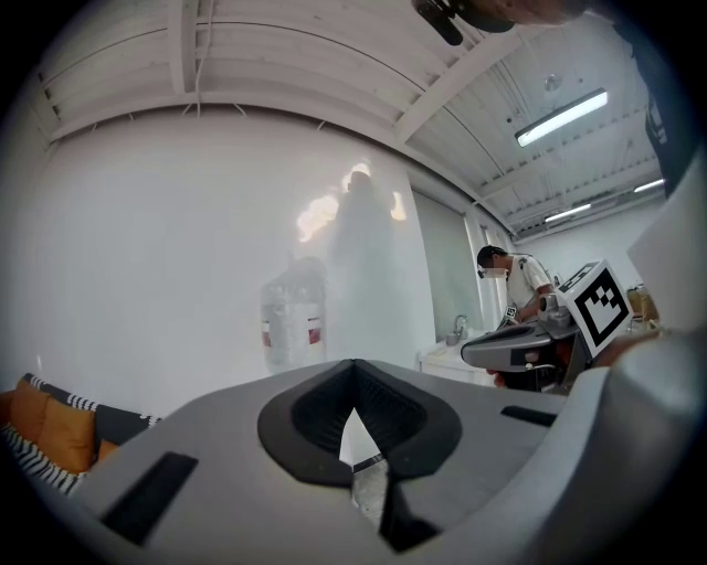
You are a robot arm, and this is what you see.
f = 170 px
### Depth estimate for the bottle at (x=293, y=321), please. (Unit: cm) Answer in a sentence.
In this image, the depth of the bottle at (x=293, y=321) is roughly 58.5cm.

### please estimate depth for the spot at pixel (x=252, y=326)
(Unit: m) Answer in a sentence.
From where the picture was taken, the spot at pixel (x=252, y=326) is about 0.727m away.

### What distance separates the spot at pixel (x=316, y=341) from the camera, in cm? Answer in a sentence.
The estimated depth of the spot at pixel (x=316, y=341) from the camera is 63.0cm.

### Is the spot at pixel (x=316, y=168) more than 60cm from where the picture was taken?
Yes

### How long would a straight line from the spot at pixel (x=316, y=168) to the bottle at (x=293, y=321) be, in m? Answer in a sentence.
Taking depth into account, the spot at pixel (x=316, y=168) and the bottle at (x=293, y=321) are 1.093m apart.

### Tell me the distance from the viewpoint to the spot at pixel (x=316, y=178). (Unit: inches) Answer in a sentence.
In this image, the depth of the spot at pixel (x=316, y=178) is roughly 41.8in.

